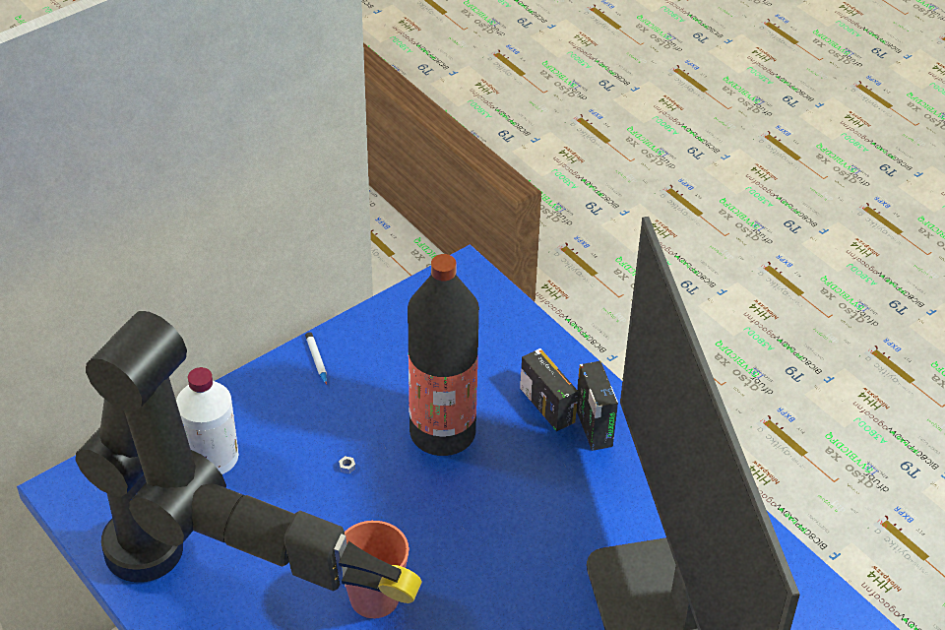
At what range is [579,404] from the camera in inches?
88.82

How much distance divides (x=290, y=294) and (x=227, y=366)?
156 mm

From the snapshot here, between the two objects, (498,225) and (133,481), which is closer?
(133,481)

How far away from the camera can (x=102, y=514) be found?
7.052 ft

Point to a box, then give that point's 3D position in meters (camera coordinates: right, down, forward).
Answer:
[597,406], at (0.159, 0.116, 2.169)

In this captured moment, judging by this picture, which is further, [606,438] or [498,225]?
[498,225]

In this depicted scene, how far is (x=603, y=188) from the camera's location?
149.86 inches

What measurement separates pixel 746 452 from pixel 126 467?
1.648 meters

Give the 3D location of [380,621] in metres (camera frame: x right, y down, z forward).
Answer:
(-0.111, 0.369, 2.046)

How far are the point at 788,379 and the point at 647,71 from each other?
3.319ft

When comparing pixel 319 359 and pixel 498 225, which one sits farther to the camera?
pixel 498 225

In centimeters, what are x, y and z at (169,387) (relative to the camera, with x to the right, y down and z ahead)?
(-32.6, 7.8, 183.0)

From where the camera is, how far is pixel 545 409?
2.257 meters

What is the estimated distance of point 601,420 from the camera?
2192 millimetres

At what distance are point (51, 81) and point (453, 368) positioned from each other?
63.8cm

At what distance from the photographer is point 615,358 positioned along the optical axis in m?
3.451

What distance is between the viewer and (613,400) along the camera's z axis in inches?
85.67

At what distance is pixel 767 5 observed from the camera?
429.2 cm
